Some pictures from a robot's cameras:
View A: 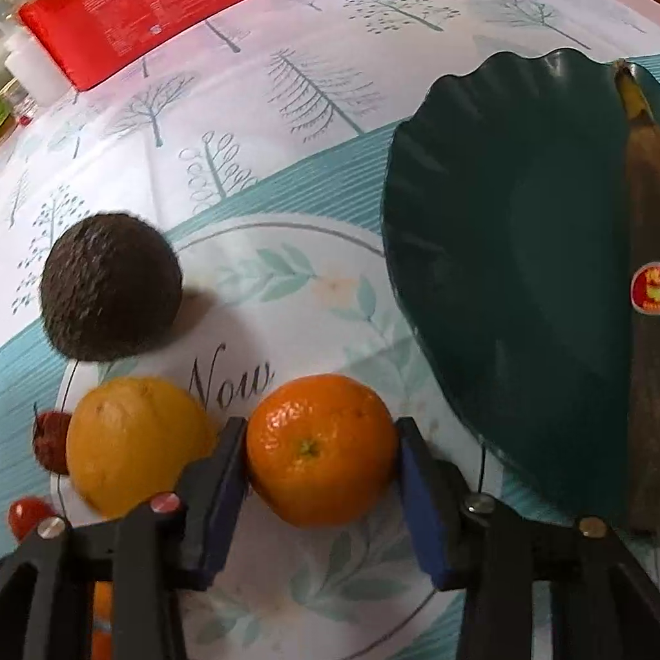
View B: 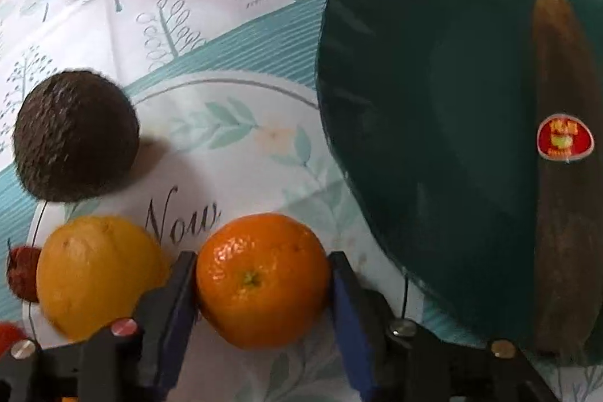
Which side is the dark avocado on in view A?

left

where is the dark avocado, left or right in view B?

left

